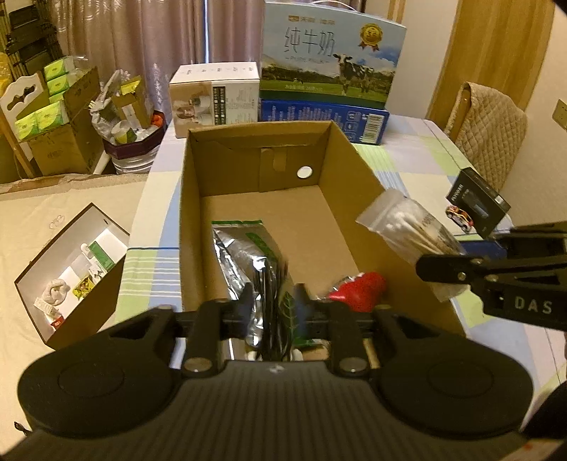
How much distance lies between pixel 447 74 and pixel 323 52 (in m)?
0.497

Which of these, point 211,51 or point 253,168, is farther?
point 211,51

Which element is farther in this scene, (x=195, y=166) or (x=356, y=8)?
(x=356, y=8)

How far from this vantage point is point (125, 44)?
1.085 metres

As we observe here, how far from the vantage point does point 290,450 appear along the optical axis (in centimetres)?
3.5

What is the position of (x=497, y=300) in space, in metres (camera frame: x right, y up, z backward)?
(0.112, -0.038, -0.095)

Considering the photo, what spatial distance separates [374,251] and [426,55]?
0.790 m

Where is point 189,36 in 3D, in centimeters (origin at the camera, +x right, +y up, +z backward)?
(-47.7, 103.7, -113.0)

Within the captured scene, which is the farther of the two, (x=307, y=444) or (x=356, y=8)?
(x=356, y=8)

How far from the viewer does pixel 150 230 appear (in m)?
0.373

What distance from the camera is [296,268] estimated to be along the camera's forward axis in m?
0.350

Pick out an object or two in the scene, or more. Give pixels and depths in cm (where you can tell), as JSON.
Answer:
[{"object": "open cardboard box", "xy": [198, 212]}, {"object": "milk carton", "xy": [333, 60], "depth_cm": 42.1}, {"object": "white box", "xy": [216, 97], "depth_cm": 47.2}]

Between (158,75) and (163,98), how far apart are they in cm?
15.1

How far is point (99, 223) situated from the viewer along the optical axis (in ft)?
2.068

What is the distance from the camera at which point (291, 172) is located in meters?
0.422

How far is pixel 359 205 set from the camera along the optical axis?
330 mm

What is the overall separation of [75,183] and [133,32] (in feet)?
3.151

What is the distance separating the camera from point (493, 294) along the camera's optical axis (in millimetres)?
96
